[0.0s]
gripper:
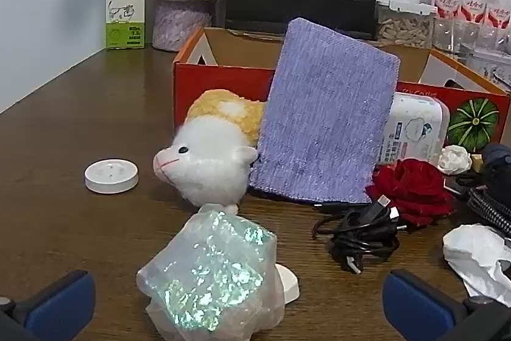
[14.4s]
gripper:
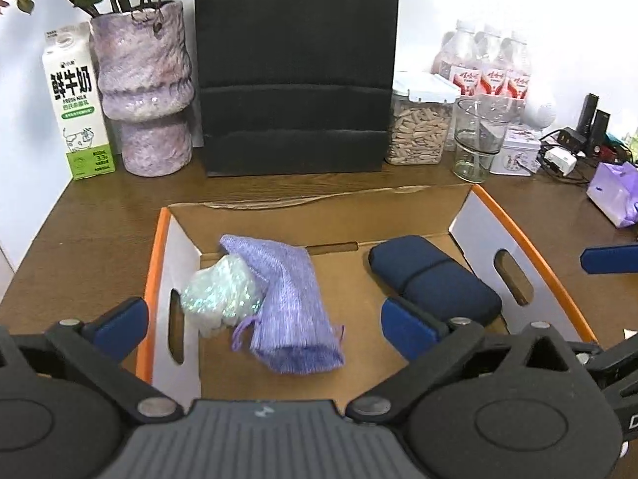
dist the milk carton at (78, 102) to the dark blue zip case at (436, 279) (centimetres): 50
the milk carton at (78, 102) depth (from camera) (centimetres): 46
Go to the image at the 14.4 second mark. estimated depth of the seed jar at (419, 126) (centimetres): 50
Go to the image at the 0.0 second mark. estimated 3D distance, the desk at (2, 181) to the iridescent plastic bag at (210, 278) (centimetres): 24
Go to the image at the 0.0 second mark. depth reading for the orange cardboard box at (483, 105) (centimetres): 40
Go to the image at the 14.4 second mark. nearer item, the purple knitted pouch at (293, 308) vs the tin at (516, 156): purple knitted pouch
